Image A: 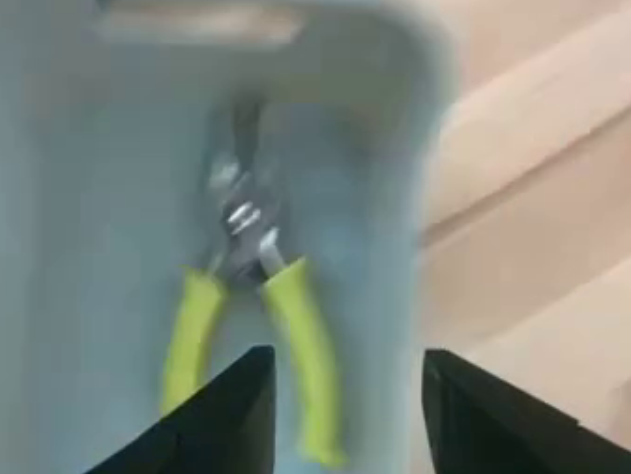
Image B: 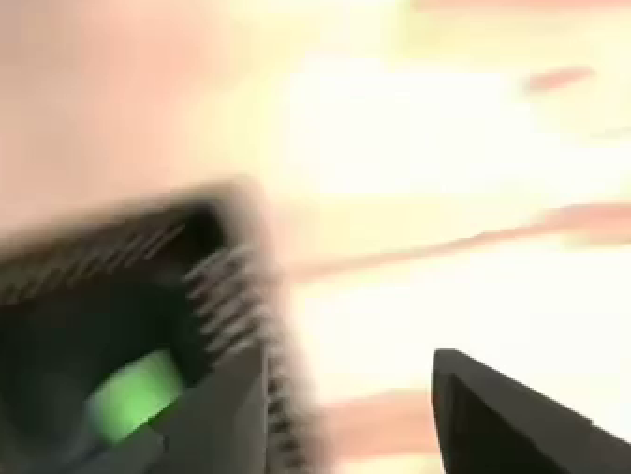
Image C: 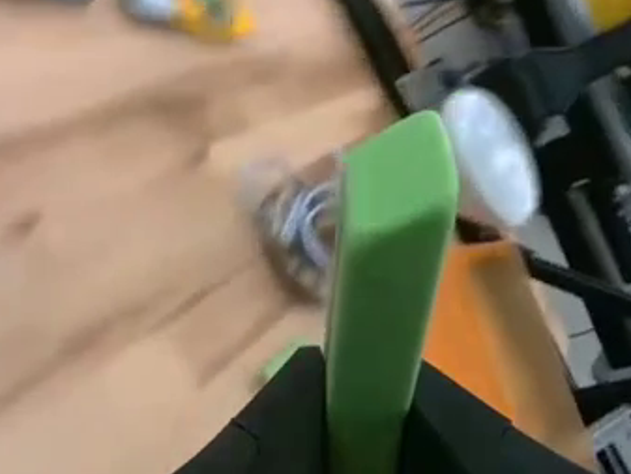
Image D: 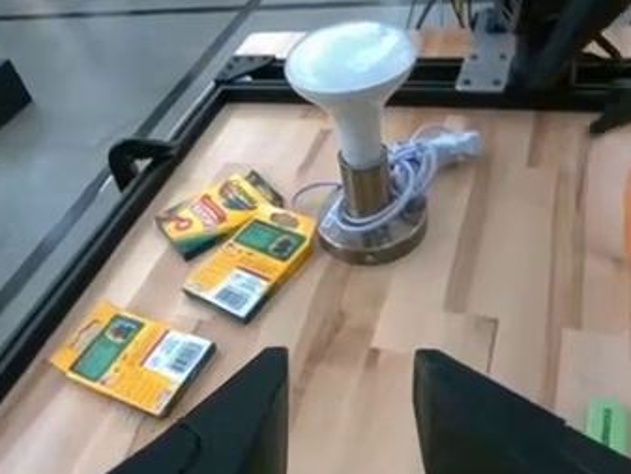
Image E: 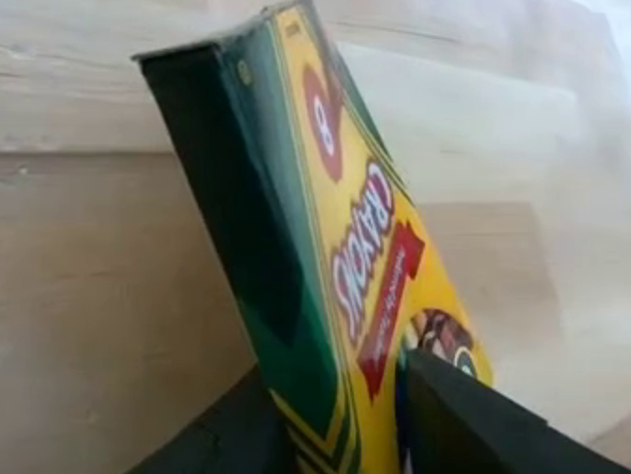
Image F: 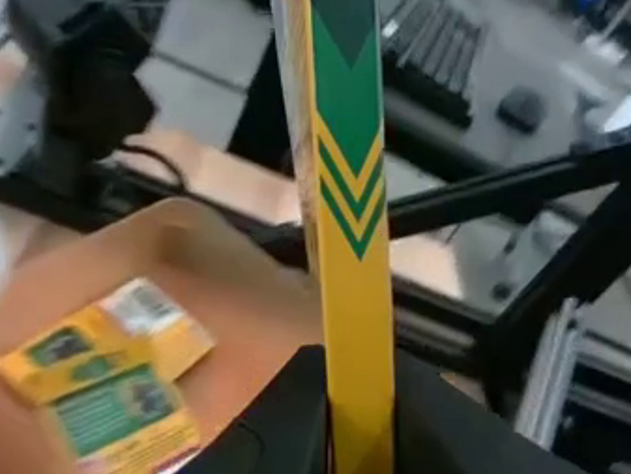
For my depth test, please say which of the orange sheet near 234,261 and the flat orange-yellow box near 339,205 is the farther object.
orange sheet
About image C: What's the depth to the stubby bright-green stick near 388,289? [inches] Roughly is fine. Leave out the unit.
3
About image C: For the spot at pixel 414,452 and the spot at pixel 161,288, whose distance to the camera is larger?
spot at pixel 161,288
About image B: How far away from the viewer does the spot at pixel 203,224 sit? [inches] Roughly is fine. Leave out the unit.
8
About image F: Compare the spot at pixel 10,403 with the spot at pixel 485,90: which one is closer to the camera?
spot at pixel 10,403
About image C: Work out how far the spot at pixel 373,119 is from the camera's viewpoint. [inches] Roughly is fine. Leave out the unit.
26
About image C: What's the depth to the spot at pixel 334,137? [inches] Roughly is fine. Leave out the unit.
23
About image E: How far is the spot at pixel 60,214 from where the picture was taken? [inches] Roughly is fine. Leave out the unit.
4
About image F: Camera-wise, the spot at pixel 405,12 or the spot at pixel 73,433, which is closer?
spot at pixel 73,433
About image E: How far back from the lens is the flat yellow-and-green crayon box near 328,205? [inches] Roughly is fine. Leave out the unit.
4
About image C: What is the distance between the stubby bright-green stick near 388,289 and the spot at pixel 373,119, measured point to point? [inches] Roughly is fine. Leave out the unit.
24
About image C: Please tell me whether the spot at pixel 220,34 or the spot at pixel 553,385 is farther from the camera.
spot at pixel 553,385
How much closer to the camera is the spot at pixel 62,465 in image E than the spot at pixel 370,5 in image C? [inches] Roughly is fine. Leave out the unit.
25
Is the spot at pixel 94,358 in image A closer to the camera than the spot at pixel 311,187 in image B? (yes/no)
yes
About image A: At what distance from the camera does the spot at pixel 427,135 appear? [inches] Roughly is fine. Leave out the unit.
9
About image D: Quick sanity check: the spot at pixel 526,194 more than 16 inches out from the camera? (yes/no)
yes
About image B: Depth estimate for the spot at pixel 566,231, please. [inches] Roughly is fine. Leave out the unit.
12
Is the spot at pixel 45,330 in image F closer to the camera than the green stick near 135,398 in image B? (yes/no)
no
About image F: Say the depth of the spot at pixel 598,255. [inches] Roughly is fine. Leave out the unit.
16
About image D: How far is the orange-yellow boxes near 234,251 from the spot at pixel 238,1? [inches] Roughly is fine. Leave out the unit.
118
